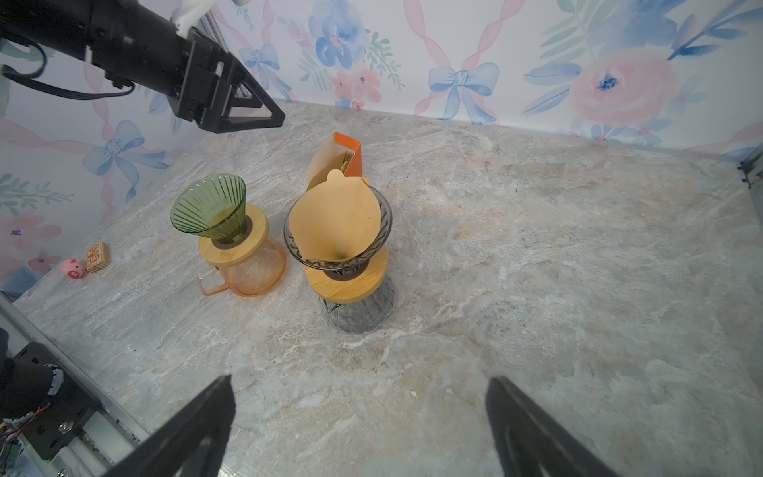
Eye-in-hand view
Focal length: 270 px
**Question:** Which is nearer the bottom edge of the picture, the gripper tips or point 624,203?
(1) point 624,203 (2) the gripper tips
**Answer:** (2)

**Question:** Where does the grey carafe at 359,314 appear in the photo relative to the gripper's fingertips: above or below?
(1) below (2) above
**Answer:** (2)

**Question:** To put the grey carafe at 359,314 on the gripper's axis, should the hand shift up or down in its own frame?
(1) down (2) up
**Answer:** (1)

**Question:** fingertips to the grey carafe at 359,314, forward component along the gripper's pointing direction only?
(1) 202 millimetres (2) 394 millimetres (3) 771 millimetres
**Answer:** (1)

